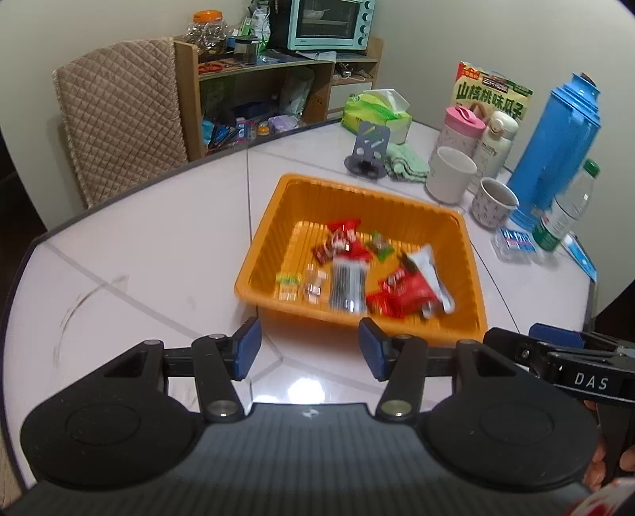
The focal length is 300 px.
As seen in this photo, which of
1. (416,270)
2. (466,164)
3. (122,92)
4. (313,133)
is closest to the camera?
(416,270)

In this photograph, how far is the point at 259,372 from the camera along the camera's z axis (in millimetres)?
292

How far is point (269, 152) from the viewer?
56.8 cm

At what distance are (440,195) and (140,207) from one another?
53.2 cm

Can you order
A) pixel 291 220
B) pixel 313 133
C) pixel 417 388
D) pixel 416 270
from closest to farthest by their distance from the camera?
pixel 417 388 < pixel 416 270 < pixel 291 220 < pixel 313 133

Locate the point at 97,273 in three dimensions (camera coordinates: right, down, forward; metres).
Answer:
(-0.300, 0.032, 0.339)

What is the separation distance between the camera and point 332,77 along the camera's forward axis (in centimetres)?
109.0

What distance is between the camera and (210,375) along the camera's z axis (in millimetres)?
74

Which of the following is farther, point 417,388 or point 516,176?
point 516,176

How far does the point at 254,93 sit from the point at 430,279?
130.4 cm

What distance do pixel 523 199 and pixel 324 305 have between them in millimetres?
479

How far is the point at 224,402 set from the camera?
0.203 ft

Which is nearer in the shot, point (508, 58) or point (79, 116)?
point (79, 116)

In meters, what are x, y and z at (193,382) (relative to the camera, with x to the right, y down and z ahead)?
(-0.123, 0.138, 0.273)

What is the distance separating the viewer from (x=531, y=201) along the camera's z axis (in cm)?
47.4

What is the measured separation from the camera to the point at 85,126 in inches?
27.67

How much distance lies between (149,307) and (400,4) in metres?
1.432

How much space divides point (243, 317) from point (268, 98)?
4.249 ft

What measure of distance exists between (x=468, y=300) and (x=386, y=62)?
128.7 cm

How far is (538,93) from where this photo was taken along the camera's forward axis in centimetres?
74.8

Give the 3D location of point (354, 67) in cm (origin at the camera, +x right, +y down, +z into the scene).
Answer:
(21.3, -87.7, 121.0)

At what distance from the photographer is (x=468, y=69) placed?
50.2 cm

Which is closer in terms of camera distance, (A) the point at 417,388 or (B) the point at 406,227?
(A) the point at 417,388
